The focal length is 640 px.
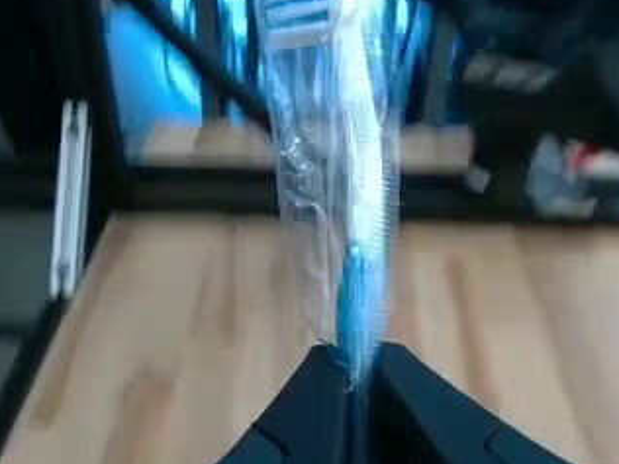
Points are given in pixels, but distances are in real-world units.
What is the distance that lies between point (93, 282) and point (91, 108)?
0.143m

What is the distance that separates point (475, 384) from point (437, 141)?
12.62 inches

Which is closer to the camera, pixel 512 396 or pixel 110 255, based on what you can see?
pixel 512 396

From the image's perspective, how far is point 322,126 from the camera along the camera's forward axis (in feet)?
0.367

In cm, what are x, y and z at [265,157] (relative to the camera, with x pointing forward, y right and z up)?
(65.0, -4.4, 7.4)

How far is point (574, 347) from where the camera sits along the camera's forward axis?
1.536ft

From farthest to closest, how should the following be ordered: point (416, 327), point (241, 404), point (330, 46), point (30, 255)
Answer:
point (30, 255) > point (416, 327) > point (241, 404) > point (330, 46)

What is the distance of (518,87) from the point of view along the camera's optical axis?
15.18 inches

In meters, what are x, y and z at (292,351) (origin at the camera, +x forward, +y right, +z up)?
(0.459, -0.012, -0.087)

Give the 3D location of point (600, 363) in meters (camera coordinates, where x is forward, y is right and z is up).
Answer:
(0.456, 0.211, -0.095)

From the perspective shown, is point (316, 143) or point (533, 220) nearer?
point (316, 143)

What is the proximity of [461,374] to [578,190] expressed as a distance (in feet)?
0.804

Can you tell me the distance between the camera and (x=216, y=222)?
58.3 cm

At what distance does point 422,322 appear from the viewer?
0.486 metres

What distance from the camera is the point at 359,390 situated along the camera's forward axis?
0.095m

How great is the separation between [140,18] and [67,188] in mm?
147

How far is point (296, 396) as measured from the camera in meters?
0.083

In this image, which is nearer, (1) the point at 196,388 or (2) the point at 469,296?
(1) the point at 196,388

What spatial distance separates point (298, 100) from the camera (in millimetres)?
113

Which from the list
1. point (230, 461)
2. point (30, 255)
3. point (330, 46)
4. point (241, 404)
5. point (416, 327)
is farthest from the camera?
point (30, 255)

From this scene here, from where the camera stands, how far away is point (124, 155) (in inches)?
22.18

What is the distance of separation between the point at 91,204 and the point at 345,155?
1.628 ft
